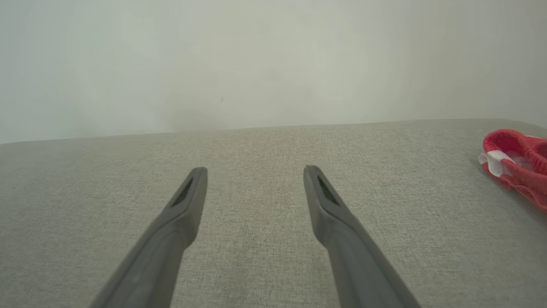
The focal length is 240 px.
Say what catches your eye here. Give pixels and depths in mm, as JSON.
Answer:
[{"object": "white wall", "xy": [264, 45], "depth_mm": 476}, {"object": "white tag", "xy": [496, 164], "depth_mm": 208}]

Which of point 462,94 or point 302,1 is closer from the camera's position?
point 302,1

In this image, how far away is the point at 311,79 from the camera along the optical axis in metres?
0.498

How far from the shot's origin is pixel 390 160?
0.834 ft

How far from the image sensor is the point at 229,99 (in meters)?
0.533

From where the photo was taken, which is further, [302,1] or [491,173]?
[302,1]

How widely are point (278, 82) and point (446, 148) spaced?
330 mm

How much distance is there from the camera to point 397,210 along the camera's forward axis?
7.60 inches

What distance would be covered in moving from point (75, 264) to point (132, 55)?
0.470 meters

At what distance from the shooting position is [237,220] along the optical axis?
0.634ft

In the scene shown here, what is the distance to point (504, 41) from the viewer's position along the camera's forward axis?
1.425 ft

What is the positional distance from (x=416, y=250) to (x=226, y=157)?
0.683 feet

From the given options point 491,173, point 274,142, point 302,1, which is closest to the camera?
point 491,173

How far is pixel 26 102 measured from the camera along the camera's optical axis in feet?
1.909

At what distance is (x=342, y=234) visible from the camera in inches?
3.08

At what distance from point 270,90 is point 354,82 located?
0.554ft

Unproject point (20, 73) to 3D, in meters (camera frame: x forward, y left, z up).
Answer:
(0.546, 0.613, 0.196)

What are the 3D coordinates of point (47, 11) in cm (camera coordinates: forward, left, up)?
(47.7, 47.1, 29.8)
